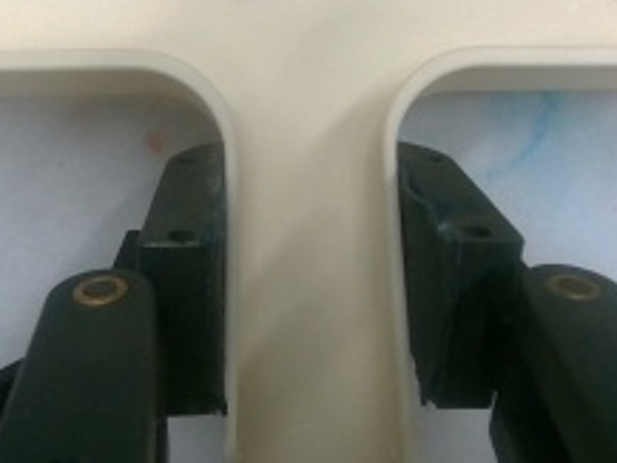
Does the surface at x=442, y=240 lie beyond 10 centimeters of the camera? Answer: no
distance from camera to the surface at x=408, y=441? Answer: 8.9 centimeters
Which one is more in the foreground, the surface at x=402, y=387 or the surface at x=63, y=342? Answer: the surface at x=63, y=342
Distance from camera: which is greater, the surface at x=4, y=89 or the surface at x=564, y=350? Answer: the surface at x=4, y=89
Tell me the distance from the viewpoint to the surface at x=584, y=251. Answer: 11.3 centimeters
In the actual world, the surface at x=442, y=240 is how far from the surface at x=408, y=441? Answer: 3.6 centimeters
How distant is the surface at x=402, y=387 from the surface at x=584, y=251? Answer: 4.8 centimeters
